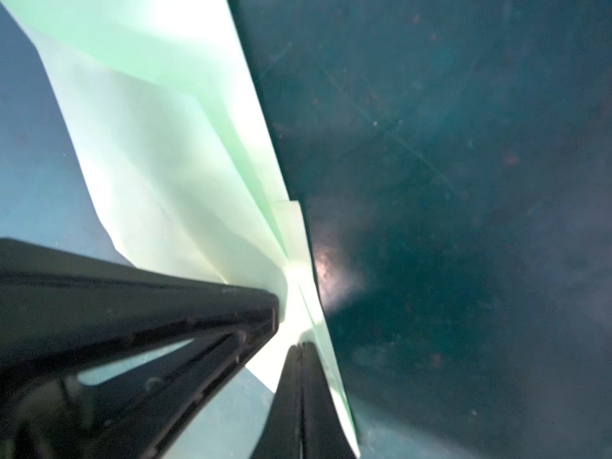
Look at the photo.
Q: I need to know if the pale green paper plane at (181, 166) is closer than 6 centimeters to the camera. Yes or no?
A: No
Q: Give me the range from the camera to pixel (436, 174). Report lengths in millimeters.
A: Roughly 68 millimeters
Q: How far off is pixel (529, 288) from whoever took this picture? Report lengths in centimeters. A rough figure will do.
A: Roughly 7 centimeters
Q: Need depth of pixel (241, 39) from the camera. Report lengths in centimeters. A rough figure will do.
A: Roughly 7 centimeters
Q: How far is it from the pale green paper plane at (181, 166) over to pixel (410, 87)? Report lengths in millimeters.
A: Roughly 79 millimeters
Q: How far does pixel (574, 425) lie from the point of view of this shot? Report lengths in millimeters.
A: Roughly 74 millimeters
